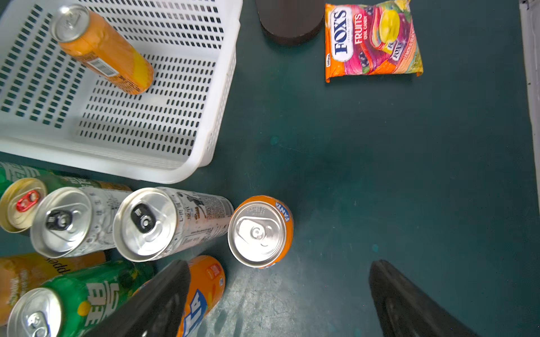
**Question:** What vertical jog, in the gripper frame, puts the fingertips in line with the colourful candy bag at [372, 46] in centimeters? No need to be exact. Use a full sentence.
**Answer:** In the wrist view, the vertical jog that puts the tool tip in line with the colourful candy bag is 11 centimetres up.

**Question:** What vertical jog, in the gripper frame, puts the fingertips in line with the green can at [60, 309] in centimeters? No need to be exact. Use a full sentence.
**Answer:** In the wrist view, the vertical jog that puts the tool tip in line with the green can at [60, 309] is 10 centimetres down.

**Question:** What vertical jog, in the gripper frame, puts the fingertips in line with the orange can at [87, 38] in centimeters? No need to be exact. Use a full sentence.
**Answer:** In the wrist view, the vertical jog that puts the tool tip in line with the orange can at [87, 38] is 12 centimetres up.

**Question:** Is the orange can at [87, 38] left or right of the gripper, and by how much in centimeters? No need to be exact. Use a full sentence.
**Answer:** The arm's lateral step to align the jaws with the orange can at [87, 38] is 25 centimetres left.

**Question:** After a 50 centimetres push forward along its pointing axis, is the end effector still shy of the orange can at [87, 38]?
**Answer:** nope

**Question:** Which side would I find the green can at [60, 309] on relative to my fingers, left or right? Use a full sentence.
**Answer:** Relative to the gripper, the green can at [60, 309] is on the left.

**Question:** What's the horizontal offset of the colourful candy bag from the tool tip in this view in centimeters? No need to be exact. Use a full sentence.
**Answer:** Relative to the jaws, the side-to-side position of the colourful candy bag is 15 centimetres right.

